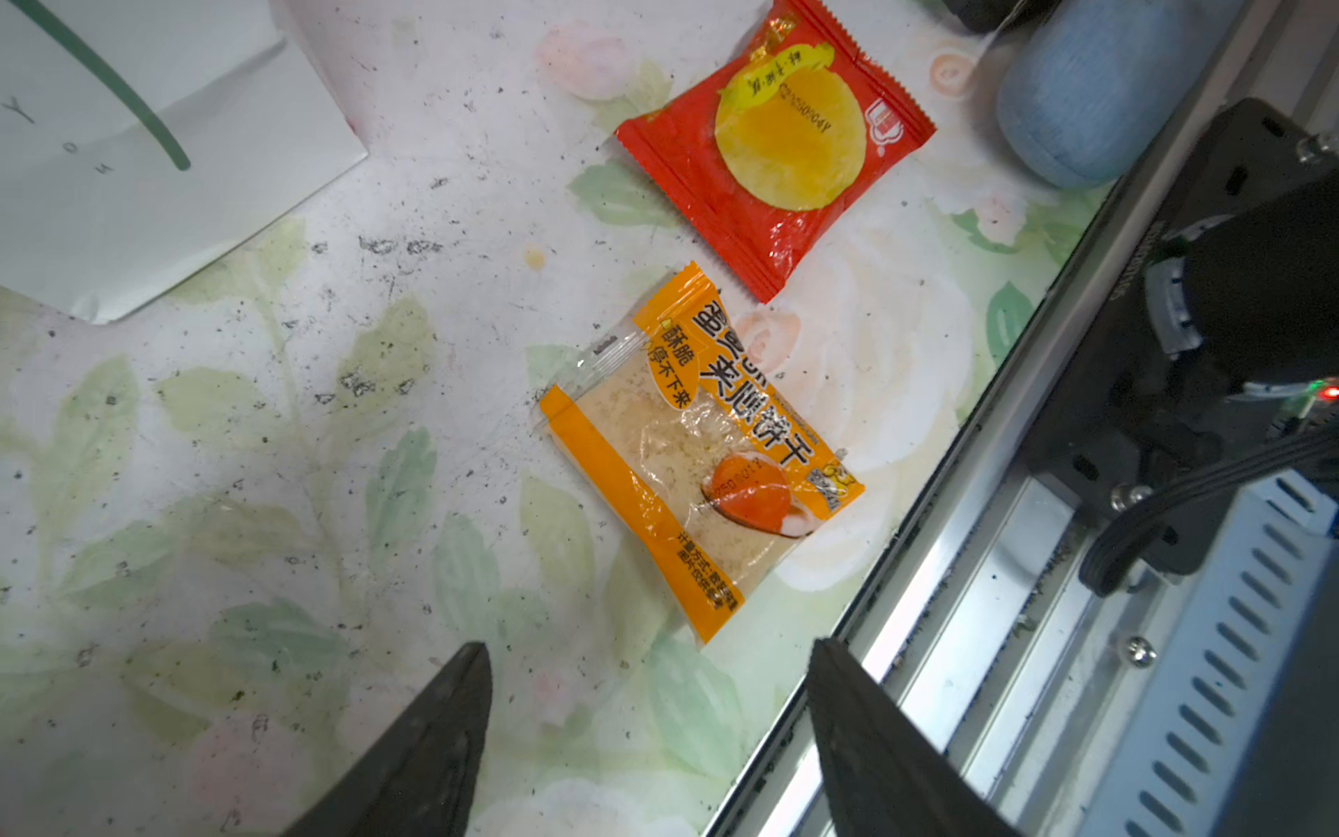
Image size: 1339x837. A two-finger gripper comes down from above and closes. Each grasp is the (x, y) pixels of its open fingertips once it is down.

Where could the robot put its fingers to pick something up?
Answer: [[590, 536], [780, 374]]

